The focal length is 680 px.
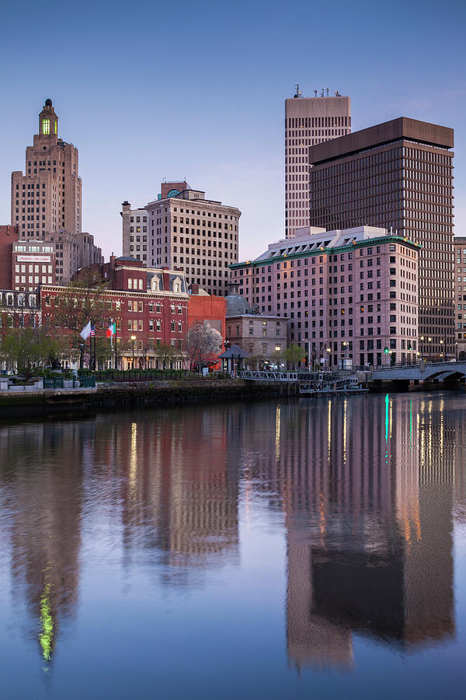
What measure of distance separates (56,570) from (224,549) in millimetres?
3989

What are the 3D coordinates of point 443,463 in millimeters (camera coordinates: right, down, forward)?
(9919, 5316, 31812)

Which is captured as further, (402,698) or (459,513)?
(459,513)

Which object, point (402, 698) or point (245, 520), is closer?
point (402, 698)

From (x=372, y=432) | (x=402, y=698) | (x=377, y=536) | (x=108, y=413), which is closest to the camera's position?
(x=402, y=698)

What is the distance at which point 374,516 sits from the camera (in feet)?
66.3

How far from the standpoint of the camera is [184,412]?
232ft

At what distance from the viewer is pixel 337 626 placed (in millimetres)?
11828

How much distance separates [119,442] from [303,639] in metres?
30.7

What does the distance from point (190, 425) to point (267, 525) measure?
3508 cm

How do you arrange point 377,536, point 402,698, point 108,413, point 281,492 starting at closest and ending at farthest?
point 402,698
point 377,536
point 281,492
point 108,413

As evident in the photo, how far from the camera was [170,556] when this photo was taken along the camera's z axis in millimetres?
15742

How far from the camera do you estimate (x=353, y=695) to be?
973 centimetres

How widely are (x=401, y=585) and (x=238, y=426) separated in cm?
3950

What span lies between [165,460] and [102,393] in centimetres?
4603

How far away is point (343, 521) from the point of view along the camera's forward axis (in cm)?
1942

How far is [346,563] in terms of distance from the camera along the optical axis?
1533 centimetres

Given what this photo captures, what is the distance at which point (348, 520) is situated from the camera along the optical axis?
1953cm

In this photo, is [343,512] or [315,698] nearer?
[315,698]

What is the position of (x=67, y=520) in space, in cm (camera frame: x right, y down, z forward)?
(-480, 496, 1966)

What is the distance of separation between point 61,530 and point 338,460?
1710 centimetres

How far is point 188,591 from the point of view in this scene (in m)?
13.5

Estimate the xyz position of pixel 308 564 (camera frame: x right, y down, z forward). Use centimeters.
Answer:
(172, 485, 1534)
